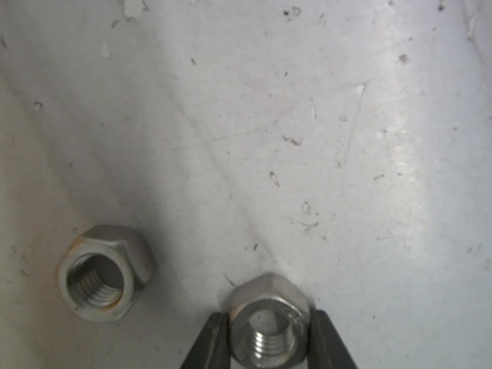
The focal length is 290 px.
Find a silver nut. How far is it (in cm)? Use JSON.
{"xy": [267, 307], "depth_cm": 8.3}
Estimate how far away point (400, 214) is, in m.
0.092
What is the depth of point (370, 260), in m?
0.094
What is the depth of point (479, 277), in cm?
9.5
